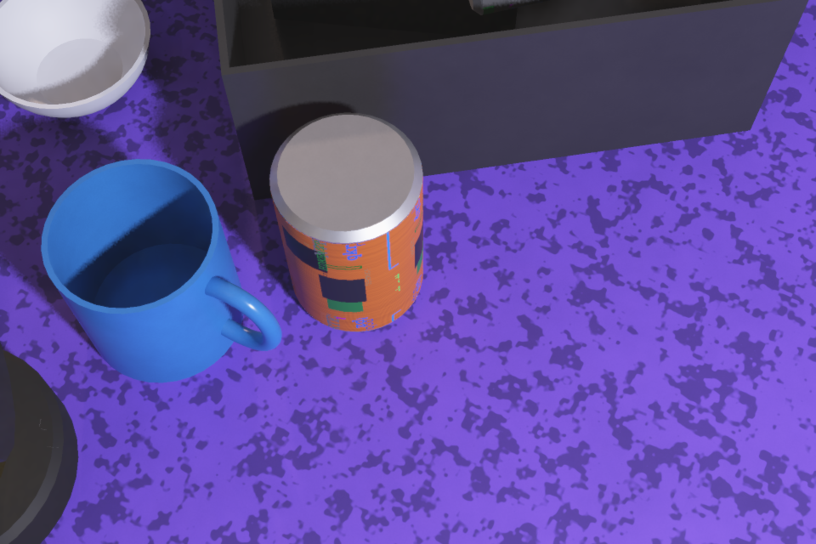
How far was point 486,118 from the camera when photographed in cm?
62.6

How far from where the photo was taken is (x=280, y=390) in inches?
23.99

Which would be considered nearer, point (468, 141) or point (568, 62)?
point (568, 62)

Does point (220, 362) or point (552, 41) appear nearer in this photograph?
point (552, 41)

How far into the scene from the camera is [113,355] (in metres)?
0.589

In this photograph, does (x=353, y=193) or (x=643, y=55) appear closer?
(x=353, y=193)

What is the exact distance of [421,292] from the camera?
63.5 centimetres

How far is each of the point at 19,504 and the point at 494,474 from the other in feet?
0.775

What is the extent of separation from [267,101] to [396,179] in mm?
90

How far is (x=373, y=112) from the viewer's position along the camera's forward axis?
60.5cm

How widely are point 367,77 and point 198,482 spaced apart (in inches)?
8.91

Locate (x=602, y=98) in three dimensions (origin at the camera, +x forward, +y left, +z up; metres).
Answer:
(0.626, -0.108, 0.096)

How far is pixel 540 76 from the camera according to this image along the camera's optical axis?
0.599 m

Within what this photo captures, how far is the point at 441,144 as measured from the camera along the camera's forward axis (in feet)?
2.107

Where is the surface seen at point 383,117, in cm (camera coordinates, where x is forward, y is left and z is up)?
(61.0, 1.3, 8.3)

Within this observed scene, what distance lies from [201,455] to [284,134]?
176 millimetres

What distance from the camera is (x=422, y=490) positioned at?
583 millimetres
